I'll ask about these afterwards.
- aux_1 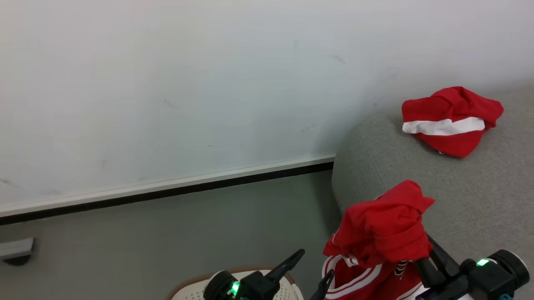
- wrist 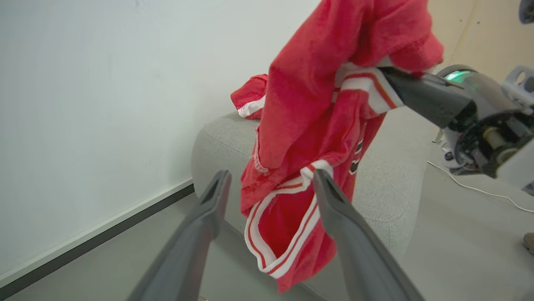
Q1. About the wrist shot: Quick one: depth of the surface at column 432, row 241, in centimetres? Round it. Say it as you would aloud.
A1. Seventy centimetres

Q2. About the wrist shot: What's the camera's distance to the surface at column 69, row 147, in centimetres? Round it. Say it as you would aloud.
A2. Forty-five centimetres

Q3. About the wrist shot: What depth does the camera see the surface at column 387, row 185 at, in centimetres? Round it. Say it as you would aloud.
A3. Thirty-nine centimetres

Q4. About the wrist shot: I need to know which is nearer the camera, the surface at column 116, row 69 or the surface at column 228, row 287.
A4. The surface at column 116, row 69

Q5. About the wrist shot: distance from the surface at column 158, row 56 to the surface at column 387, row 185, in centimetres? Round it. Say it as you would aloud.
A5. Sixty-two centimetres

